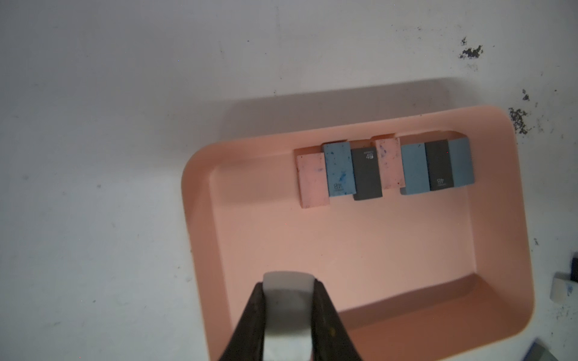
the black eraser at (364, 155) width, estimated	2.5 centimetres
depth of the black eraser at (364, 155)	18.4 centimetres
